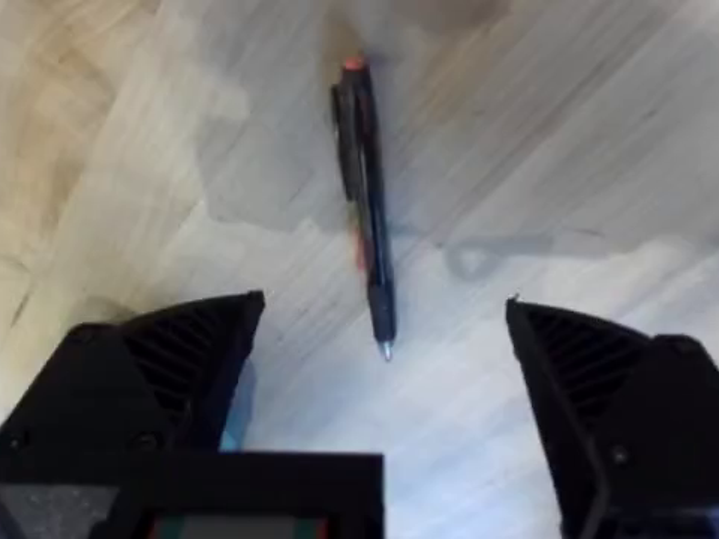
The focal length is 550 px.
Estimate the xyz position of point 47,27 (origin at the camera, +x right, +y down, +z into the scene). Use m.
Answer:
(-0.111, -0.086, 0.197)

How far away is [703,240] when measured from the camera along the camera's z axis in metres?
0.22

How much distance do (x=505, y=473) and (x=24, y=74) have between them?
1.035 ft

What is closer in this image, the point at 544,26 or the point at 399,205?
the point at 544,26

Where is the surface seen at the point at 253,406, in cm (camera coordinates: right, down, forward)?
(-6.0, 7.9, 31.8)

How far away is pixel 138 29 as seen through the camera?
0.19 metres

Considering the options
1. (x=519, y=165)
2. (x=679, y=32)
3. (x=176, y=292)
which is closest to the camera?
(x=679, y=32)

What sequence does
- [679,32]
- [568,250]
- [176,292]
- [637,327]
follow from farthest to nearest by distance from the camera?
[176,292], [637,327], [568,250], [679,32]

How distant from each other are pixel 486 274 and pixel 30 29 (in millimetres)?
199

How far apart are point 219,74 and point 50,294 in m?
0.16

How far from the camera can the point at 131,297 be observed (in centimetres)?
27.5

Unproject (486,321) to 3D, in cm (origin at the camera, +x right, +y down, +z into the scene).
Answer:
(6.0, 2.4, 25.8)

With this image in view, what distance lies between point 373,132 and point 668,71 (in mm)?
102

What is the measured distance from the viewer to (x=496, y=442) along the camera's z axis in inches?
12.33

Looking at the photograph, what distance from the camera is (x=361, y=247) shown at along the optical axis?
237 millimetres

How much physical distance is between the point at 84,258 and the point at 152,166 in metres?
0.07

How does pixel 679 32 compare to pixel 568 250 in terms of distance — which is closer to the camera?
pixel 679 32

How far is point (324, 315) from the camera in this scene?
0.876 ft

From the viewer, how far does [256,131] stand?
0.21 meters

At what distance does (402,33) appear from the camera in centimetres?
18.3

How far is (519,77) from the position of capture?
7.35 inches

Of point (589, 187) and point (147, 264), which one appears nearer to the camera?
point (589, 187)

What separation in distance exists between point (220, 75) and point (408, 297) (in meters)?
0.12
